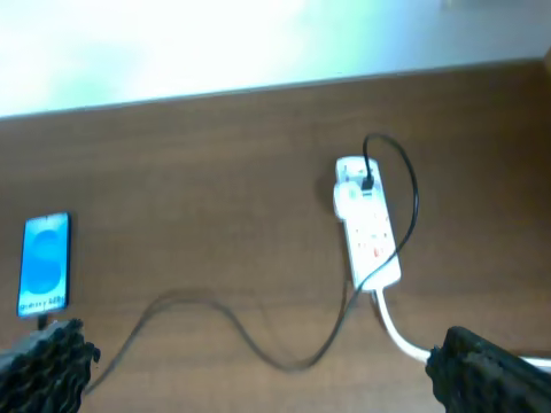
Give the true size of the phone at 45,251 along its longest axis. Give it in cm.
I'd put the phone at 45,251 at 16.0 centimeters.
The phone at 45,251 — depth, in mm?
583 millimeters from the camera.
